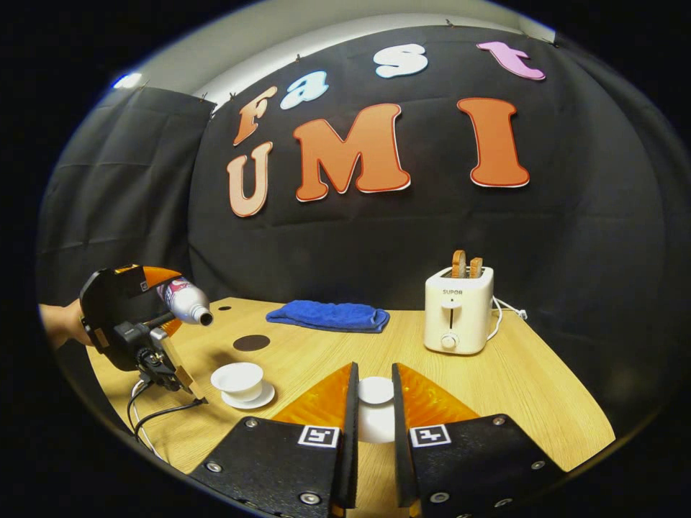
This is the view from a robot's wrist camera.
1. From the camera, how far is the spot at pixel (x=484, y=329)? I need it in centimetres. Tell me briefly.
Depth: 33.1 cm.
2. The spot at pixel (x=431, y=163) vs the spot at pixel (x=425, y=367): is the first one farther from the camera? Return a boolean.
True
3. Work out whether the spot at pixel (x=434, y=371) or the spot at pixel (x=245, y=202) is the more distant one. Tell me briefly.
The spot at pixel (x=245, y=202) sits farther back.
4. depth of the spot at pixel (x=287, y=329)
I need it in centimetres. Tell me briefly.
Somewhere near 57.3 cm.
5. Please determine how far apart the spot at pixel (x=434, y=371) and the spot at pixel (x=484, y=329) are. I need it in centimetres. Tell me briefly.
12.4 cm
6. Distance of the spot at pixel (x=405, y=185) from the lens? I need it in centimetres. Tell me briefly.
Somewhere near 52.7 cm.
